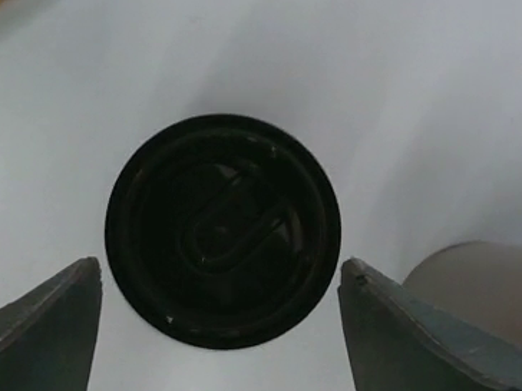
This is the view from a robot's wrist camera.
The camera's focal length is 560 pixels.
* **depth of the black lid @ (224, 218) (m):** 0.233
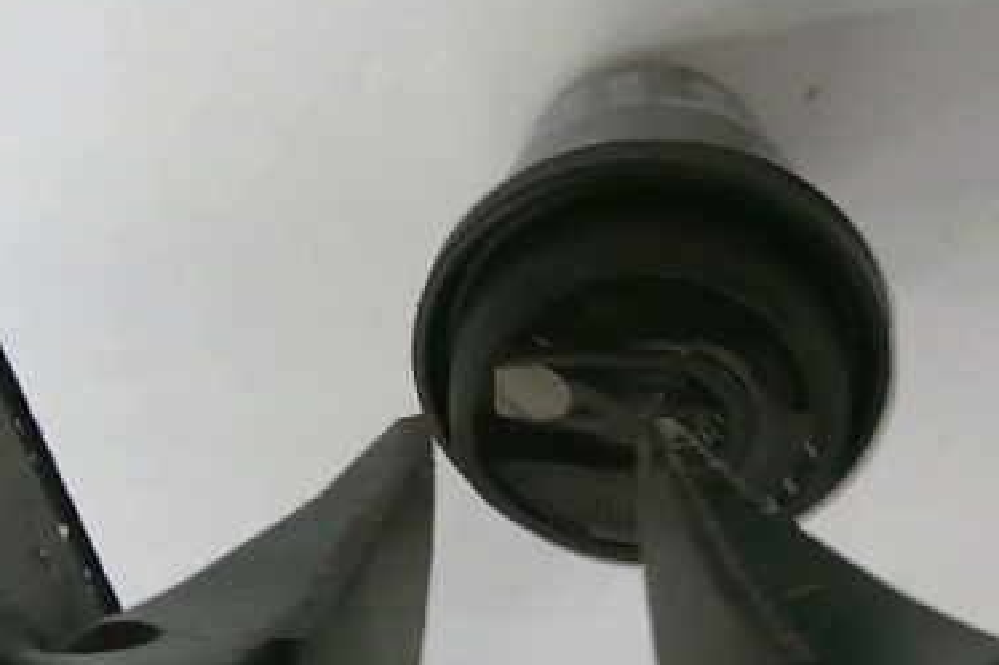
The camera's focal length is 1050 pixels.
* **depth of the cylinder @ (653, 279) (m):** 0.173
